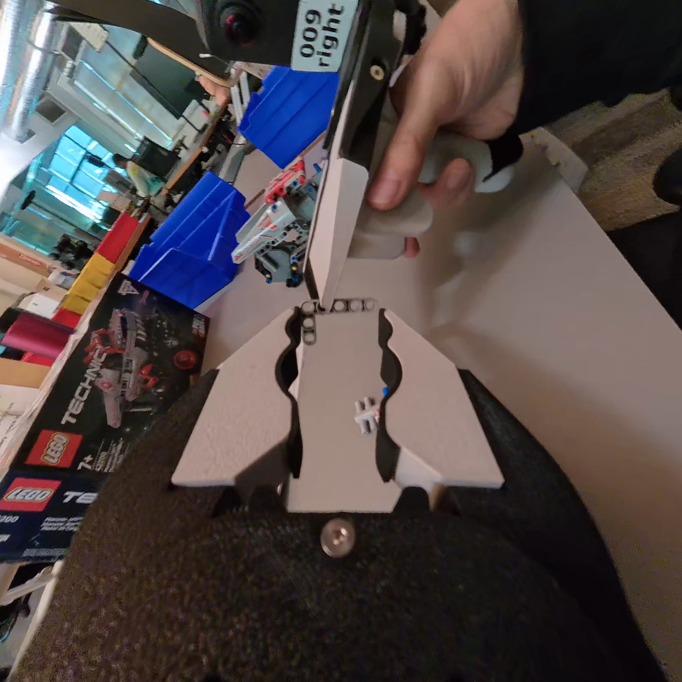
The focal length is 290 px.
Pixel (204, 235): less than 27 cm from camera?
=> No
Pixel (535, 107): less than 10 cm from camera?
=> No
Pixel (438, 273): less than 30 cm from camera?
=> Yes
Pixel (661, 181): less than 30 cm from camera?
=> No
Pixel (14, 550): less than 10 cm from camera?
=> No
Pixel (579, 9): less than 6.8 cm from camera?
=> No
